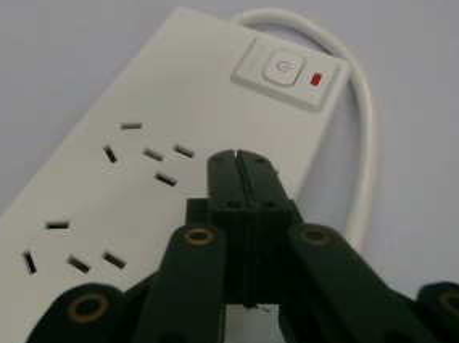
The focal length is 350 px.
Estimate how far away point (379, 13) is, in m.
0.197
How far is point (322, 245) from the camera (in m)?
0.070
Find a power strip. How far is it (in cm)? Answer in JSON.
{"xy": [219, 89], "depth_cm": 14.1}
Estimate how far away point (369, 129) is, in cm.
14.4
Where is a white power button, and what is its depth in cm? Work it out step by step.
Location: (287, 61)
Edges: (269, 59), (297, 75)
Size in pixels = √((297 - 269)² + (75 - 59)²) = 32 px
True size ≈ 1.3 cm
Distance = focal length · true size / size in pixels = 350 · 1.3 / 32 = 14.2 cm
